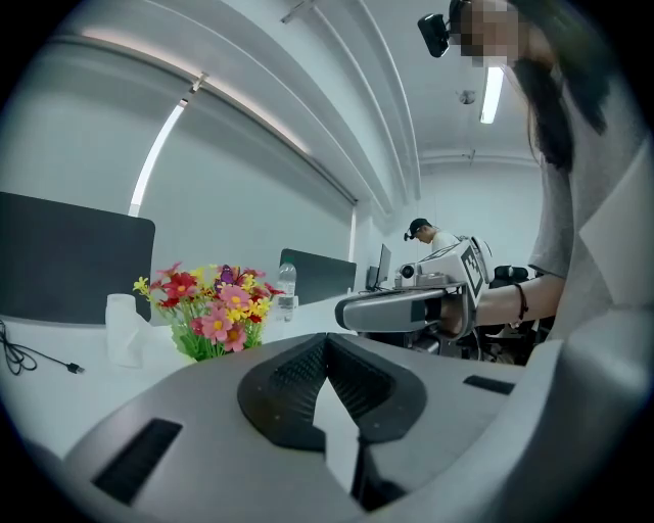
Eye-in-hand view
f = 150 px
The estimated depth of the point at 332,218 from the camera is 1331 mm.
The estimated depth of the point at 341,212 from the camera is 1462 mm.
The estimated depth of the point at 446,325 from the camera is 138 mm.
